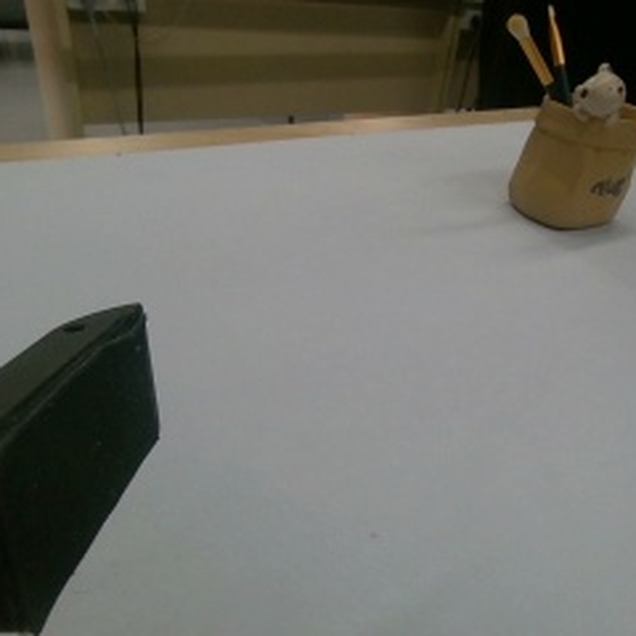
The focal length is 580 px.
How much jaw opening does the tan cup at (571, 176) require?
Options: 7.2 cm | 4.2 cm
7.2 cm
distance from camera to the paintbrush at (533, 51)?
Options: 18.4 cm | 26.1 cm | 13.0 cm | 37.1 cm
37.1 cm
